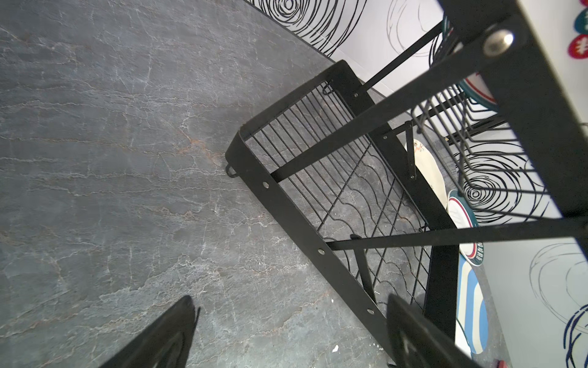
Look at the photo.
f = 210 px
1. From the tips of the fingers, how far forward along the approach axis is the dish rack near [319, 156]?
0.089 m
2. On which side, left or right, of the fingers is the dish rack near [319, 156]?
Right
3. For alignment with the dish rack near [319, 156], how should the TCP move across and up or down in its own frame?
Right 0.023 m / up 0.037 m
